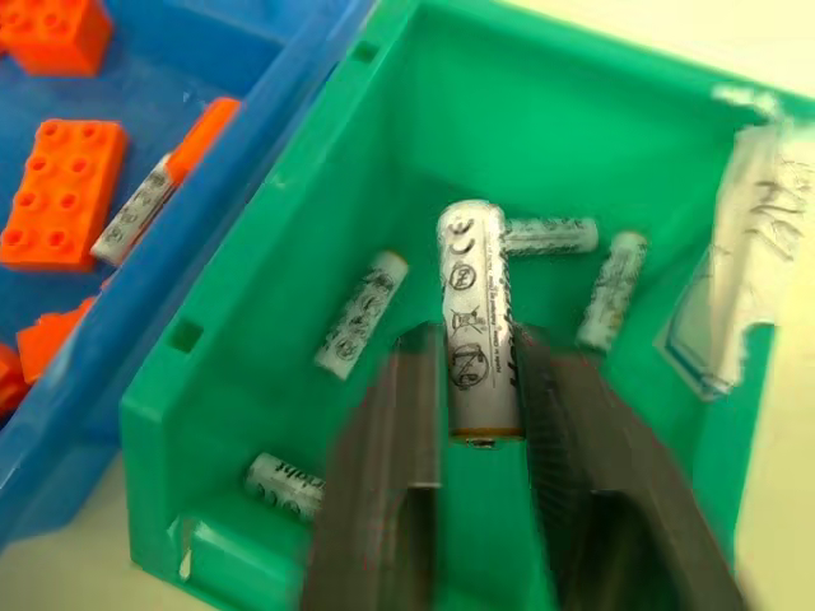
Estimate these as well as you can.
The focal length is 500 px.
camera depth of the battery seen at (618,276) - 186 millimeters
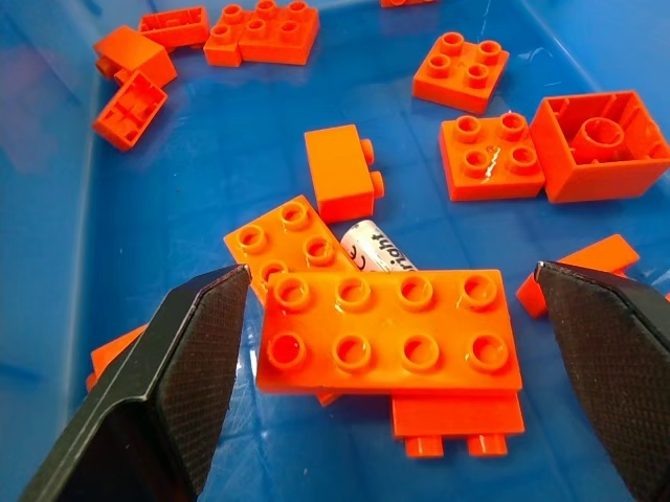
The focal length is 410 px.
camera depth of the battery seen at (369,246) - 129 millimeters
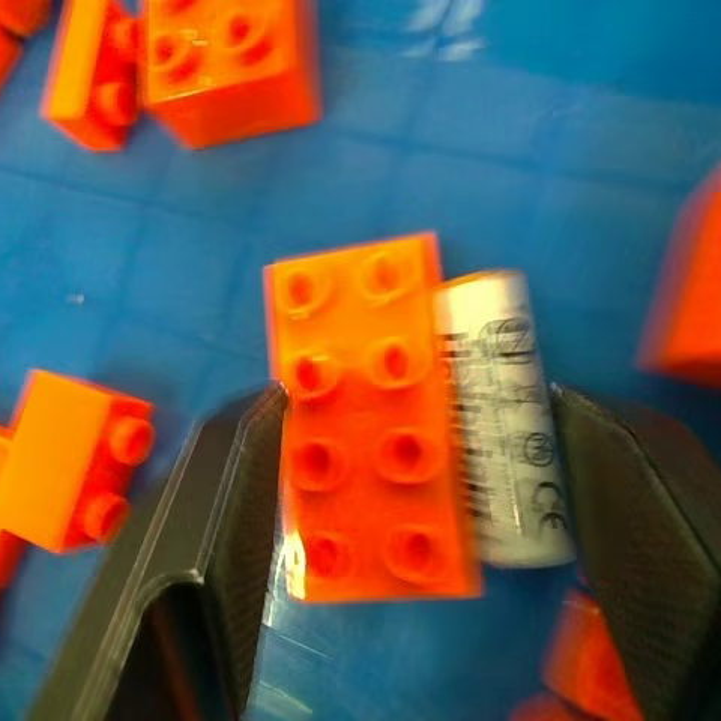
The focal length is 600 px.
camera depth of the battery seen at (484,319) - 103 millimeters
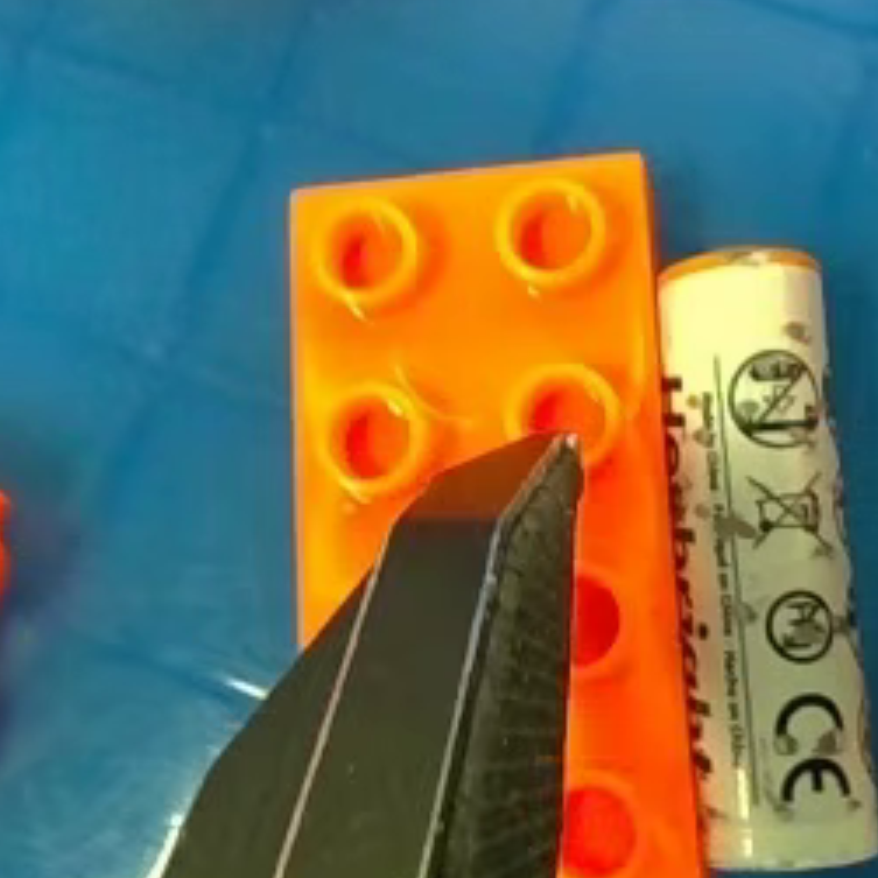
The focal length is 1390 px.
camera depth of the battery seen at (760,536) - 113 millimeters
